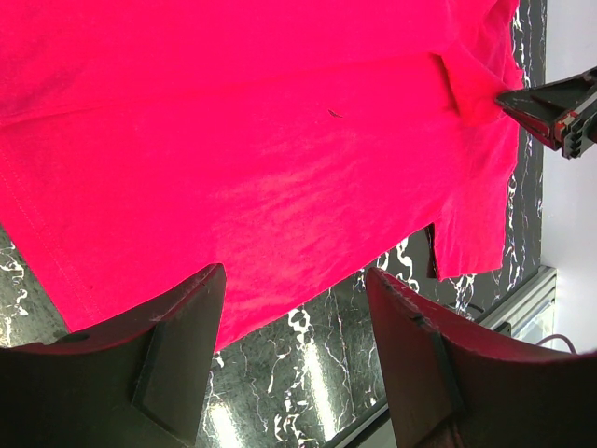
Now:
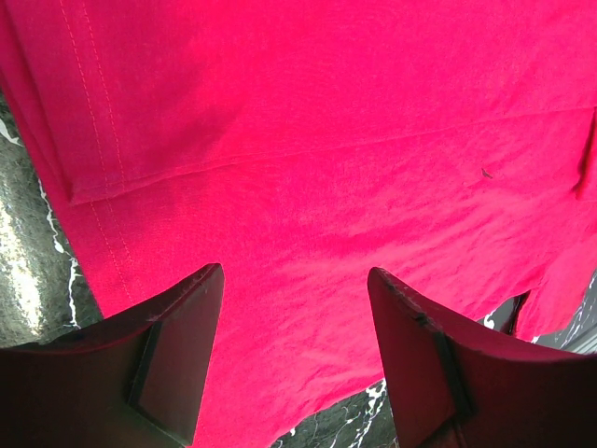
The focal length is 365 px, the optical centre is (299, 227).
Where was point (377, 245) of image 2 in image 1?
[246, 176]
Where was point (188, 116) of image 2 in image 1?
[44, 71]
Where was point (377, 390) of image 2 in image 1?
[301, 324]
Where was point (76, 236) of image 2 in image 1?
out of view
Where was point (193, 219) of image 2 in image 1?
[68, 151]
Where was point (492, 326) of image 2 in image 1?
[409, 262]
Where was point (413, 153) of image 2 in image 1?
[253, 97]
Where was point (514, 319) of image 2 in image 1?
[433, 256]
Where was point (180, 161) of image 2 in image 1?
[46, 105]
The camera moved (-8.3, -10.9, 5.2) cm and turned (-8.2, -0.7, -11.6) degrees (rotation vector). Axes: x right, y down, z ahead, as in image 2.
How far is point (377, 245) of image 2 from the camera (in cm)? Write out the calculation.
Match in image 1: (246, 176)
Lens distortion: small
Corrected for the turn = (246, 176) rotated by (8.2, 0.7, 11.6) degrees = (266, 112)
Shift in y = 112 - 245 = -133 px
Pixels from centre = 112 - 227 = -115 px
Depth = (focal length * move down - pixels from centre * move ahead) / shift = (365 * (-10.9) - (-115) * 5.2) / (-133) = (-3978.5 - (-598)) / (-133) = -3380.5 / (-133) = 25.4 cm
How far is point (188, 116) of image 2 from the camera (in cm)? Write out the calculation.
Match in image 1: (44, 71)
Lens distortion: small
Corrected for the turn = (44, 71) rotated by (8.2, 0.7, 11.6) degrees = (74, -47)
Shift in y = -47 - 116 = -163 px
Pixels from centre = -47 - 227 = -274 px
Depth = (focal length * move down - pixels from centre * move ahead) / shift = (365 * (-10.9) - (-274) * 5.2) / (-163) = (-3978.5 - (-1424.8)) / (-163) = -2553.7 / (-163) = 15.7 cm
